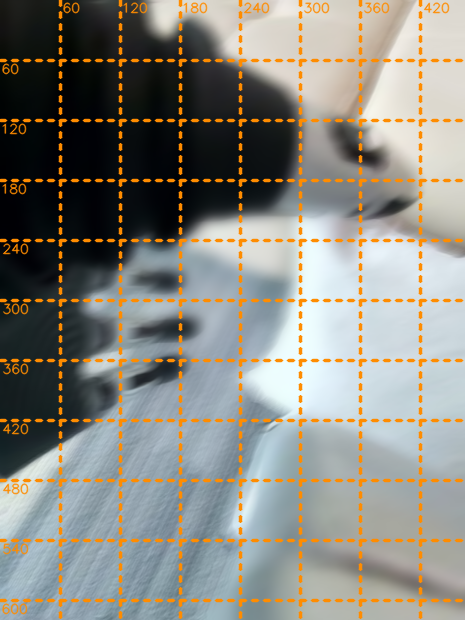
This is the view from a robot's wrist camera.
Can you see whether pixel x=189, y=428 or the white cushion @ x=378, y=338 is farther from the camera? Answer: pixel x=189, y=428
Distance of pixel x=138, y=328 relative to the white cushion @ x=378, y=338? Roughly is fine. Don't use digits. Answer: twenty-nine centimetres
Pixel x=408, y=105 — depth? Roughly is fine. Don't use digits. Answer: thirty-five centimetres
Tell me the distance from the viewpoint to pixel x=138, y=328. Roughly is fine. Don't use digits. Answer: sixteen centimetres
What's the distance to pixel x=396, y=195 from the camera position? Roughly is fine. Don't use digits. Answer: nine centimetres
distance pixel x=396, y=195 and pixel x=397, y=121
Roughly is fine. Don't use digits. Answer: thirty-four centimetres
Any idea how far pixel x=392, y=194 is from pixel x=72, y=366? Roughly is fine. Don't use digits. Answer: ten centimetres
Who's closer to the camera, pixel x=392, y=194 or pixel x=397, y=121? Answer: pixel x=392, y=194
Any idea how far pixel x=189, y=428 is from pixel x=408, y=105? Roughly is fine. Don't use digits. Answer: fifty-nine centimetres
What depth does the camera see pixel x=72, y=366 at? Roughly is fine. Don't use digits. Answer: seven centimetres
